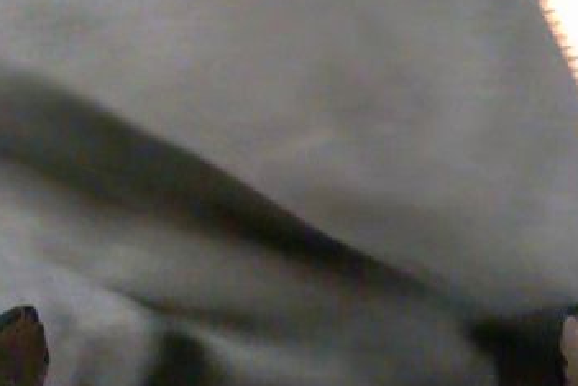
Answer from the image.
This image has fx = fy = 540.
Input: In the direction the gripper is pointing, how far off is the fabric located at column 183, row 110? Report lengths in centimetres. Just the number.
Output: 5.1
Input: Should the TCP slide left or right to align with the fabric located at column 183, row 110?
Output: left
